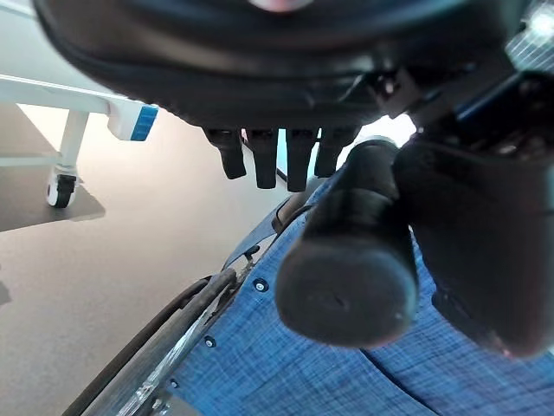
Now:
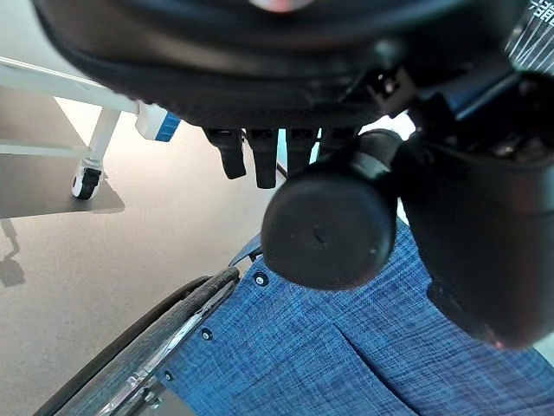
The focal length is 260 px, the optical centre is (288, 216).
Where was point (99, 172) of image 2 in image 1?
[73, 178]
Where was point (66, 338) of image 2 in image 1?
[63, 352]
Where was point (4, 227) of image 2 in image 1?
out of view
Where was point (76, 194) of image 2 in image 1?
[52, 203]
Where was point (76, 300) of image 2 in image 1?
[68, 313]
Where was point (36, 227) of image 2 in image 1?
[15, 242]
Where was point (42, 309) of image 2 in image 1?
[34, 326]
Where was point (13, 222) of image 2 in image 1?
out of view
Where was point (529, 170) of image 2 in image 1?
on the gripper
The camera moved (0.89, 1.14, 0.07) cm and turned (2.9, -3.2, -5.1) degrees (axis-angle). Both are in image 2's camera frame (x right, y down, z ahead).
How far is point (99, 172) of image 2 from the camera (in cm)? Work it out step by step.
In image 1: (73, 178)
Lens distortion: small
With the camera's turn undone = (73, 178) rotated by (-2.9, 3.2, 5.1) degrees = (101, 175)
Disparity in y = 175 - 172 = 3 px, too small to triangulate
Depth by eye ≈ 79.2 cm
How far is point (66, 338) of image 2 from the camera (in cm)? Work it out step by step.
In image 1: (63, 352)
Lens distortion: small
With the camera's turn undone = (63, 352) rotated by (-2.9, 3.2, 5.1) degrees = (71, 343)
Disparity in x = 71 - 66 = 5 px, too small to triangulate
Depth by eye ≈ 55.7 cm
